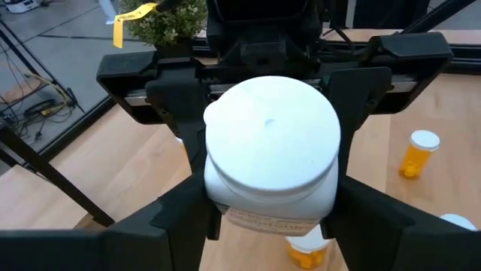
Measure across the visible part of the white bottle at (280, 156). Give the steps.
True size ≈ 3.7 cm
Opposite edges: (207, 156), (337, 156)
Apparent size = 337 - 207 = 130 px
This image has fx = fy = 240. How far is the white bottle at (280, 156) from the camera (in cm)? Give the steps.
Depth = focal length × true size / apparent size = 240 × 3.7 / 130 = 6.8 cm
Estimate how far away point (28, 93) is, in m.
2.203
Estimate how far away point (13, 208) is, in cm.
31.2
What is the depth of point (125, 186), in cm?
36.8
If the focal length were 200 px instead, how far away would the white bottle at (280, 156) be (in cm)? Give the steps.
Depth = focal length × true size / apparent size = 200 × 3.7 / 130 = 5.7 cm
